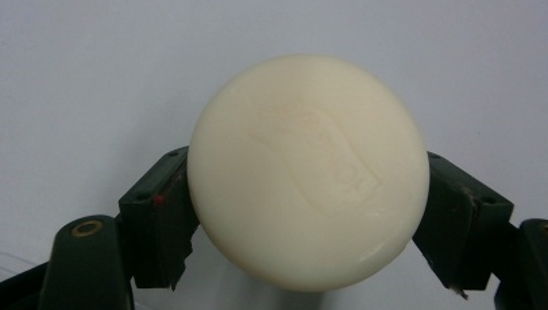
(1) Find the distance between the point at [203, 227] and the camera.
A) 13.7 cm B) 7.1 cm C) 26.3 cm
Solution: B
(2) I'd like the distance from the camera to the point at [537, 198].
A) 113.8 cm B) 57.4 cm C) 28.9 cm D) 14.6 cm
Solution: D
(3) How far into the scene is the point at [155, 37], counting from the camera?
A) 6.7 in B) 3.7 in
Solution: A
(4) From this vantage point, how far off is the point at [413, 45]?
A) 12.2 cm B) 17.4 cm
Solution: B
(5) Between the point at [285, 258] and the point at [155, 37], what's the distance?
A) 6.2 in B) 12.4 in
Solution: A
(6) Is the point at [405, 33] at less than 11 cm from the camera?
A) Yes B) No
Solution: B
